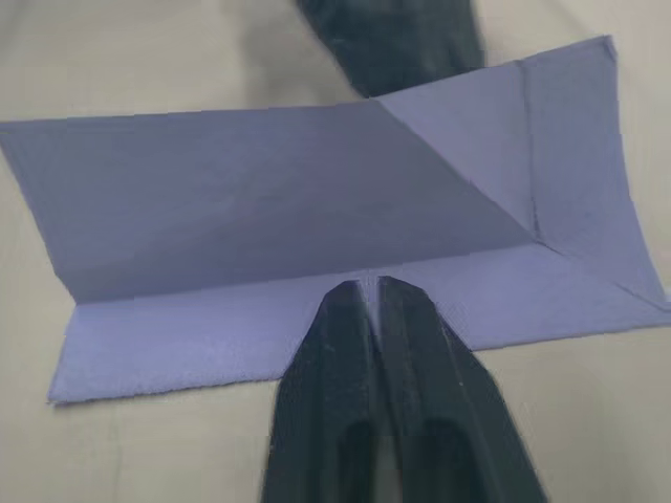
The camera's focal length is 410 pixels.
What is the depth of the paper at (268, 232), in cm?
10.7
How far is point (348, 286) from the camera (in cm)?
9.6
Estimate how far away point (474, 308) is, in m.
0.101
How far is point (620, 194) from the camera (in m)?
0.112
